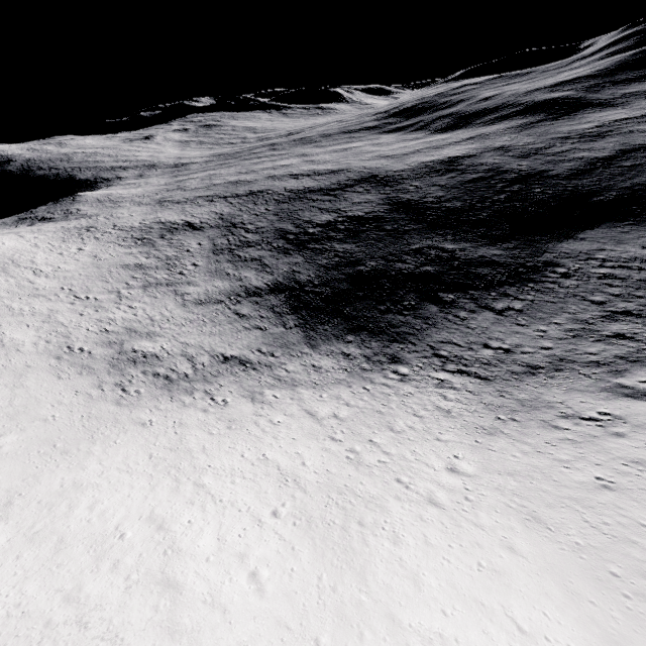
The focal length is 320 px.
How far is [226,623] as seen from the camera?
39.0ft

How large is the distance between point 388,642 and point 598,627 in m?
7.43

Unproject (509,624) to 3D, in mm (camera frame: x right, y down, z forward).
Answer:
(6671, 10793, 11570)

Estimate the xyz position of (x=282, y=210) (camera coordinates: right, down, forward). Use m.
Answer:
(-8.48, -23.35, 67.00)

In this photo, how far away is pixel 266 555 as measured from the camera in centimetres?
1480

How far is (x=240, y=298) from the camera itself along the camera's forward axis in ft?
143

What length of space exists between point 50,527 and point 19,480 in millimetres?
5394

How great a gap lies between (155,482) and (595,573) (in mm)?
22685

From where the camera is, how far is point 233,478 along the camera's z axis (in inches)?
803

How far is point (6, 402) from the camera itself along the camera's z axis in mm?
25688

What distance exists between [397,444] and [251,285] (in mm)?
31393

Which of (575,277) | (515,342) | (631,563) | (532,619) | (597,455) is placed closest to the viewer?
(532,619)

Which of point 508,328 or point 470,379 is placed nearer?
point 470,379

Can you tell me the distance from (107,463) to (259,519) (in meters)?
12.1

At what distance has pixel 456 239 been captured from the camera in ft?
156

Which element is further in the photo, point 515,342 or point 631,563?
point 515,342

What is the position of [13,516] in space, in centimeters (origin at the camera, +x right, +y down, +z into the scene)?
(-1661, 1038, 1734)

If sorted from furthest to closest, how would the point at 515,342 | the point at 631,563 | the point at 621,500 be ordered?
the point at 515,342
the point at 621,500
the point at 631,563

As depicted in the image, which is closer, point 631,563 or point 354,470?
point 631,563

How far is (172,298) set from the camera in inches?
1683

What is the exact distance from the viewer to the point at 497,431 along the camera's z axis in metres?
22.7

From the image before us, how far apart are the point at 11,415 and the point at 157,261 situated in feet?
103

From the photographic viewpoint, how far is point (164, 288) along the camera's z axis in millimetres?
44719
